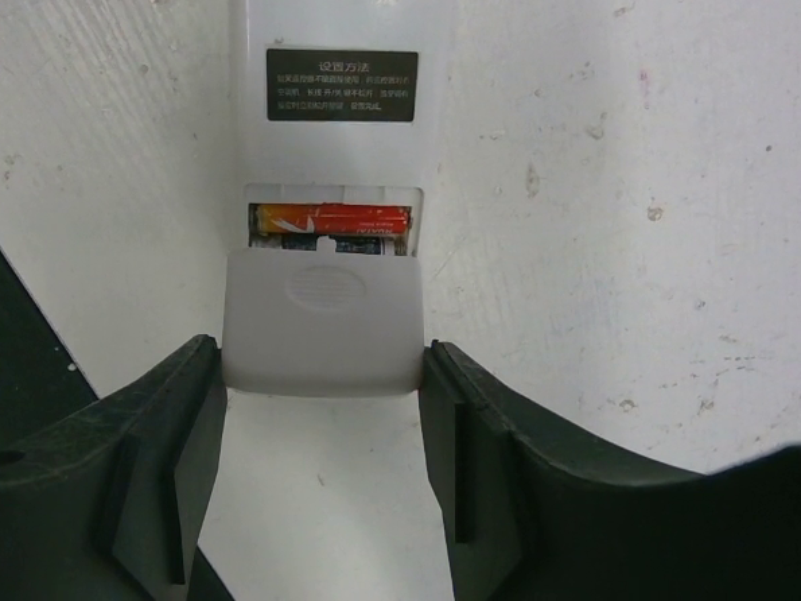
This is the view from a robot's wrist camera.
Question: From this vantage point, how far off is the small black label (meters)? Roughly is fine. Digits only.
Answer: 0.14

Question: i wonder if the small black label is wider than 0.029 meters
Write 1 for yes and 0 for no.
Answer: 0

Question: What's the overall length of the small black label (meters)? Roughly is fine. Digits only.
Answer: 0.04

